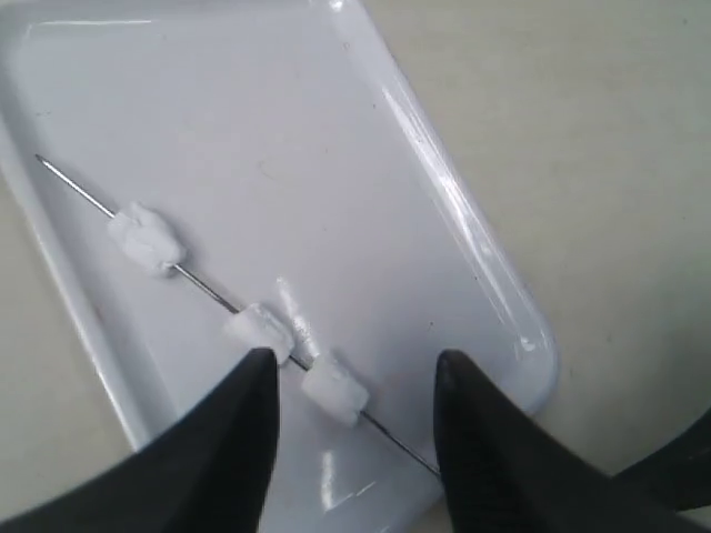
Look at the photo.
### Distance from the jaw tips to the metal skewer near (x=189, y=274) along the approach axis (millimetres)?
That'd be 93mm.

### Which way is the metal skewer near (x=189, y=274) from the fingertips, left or right, and how far (millimetres)?
Should be 65mm to the left.

